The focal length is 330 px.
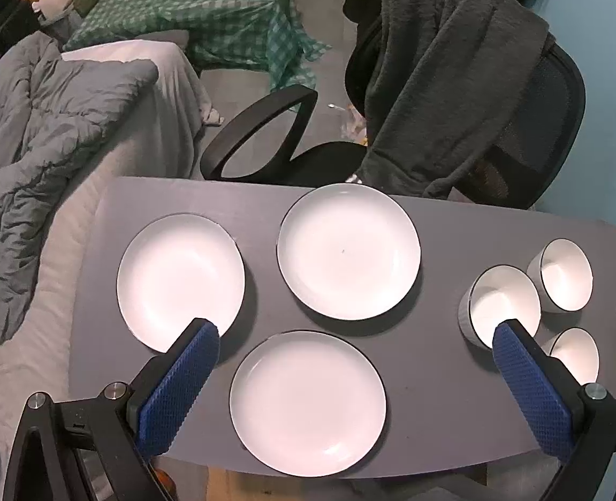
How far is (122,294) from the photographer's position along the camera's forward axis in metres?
0.37

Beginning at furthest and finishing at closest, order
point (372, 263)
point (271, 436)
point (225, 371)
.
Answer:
point (372, 263) → point (225, 371) → point (271, 436)

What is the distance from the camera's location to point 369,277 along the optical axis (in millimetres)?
405

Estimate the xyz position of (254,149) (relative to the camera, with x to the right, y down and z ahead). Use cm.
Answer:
(-22.6, -40.6, 128.4)

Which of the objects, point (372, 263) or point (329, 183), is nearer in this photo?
point (372, 263)

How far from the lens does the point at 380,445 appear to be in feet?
1.13

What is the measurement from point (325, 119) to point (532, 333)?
123.1 centimetres

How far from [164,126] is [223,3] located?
2.220ft

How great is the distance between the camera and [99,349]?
370mm

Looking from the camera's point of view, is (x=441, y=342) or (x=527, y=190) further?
(x=527, y=190)

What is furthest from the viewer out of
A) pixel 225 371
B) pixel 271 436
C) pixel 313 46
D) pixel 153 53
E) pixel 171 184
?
pixel 313 46

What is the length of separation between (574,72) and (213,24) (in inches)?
55.93

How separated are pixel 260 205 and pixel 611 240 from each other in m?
0.65

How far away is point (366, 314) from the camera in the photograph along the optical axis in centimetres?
37.1

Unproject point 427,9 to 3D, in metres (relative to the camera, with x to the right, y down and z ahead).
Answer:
(0.182, -0.392, 0.400)

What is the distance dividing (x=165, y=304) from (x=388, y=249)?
29.9 cm

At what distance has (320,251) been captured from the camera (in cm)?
41.4

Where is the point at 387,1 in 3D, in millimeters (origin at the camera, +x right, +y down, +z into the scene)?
(118, -413, 418)

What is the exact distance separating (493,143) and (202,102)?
1.18 m

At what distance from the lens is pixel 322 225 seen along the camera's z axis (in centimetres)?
42.0

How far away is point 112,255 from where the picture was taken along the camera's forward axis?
16.21 inches

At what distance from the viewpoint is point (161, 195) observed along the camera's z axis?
0.44 meters
